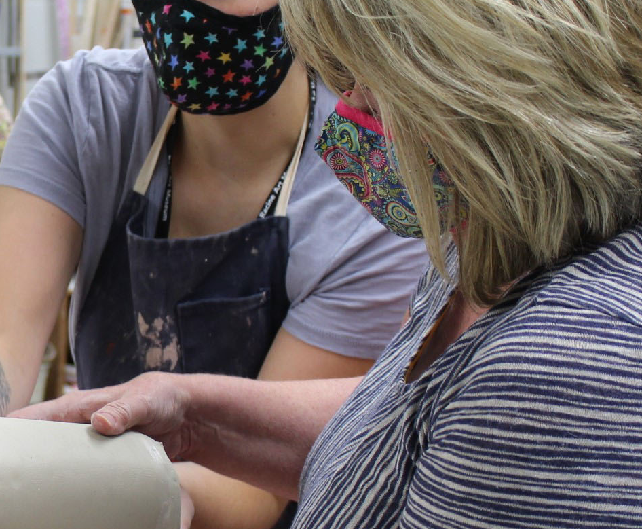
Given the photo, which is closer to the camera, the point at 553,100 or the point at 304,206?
the point at 553,100

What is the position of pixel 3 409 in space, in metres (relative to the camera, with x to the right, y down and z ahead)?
(-0.41, 0.19, 1.29)

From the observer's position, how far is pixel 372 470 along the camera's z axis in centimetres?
83

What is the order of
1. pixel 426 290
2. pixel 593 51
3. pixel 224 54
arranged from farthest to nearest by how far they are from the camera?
pixel 224 54, pixel 426 290, pixel 593 51

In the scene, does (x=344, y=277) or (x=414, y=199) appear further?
(x=344, y=277)

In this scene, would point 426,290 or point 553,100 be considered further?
point 426,290

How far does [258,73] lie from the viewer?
1328mm

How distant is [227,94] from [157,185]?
0.58 feet

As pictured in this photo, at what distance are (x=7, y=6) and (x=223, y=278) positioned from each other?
3060 mm

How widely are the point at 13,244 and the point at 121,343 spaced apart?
0.22m

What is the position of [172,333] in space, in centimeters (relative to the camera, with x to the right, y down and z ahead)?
(-21, 9, 139)

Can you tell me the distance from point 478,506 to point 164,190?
0.87m

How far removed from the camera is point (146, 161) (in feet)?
4.62

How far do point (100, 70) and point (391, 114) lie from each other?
79 centimetres

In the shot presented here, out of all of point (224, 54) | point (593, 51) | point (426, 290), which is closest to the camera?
point (593, 51)

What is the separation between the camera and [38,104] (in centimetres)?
140

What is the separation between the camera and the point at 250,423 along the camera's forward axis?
3.99 ft

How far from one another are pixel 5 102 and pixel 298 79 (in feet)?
9.98

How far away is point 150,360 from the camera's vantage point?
1.41 m

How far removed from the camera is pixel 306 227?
137cm

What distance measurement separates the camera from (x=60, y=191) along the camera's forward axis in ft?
4.49

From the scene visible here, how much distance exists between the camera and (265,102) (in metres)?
1.38

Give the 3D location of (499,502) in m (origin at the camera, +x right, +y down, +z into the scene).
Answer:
(0.11, 0.15, 0.65)
